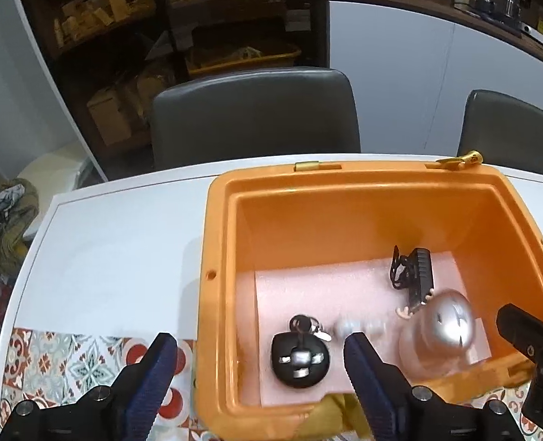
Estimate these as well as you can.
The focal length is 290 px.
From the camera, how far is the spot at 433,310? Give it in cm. Its depth is about 20.5 cm.
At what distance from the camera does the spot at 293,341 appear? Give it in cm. It's about 24.2 cm away.
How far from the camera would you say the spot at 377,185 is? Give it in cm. The depth is 23.2 cm.
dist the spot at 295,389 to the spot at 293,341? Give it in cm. Estimated: 5.2 cm.
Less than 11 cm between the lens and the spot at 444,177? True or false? False.
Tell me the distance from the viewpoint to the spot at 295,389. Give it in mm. Maybe 237 mm.
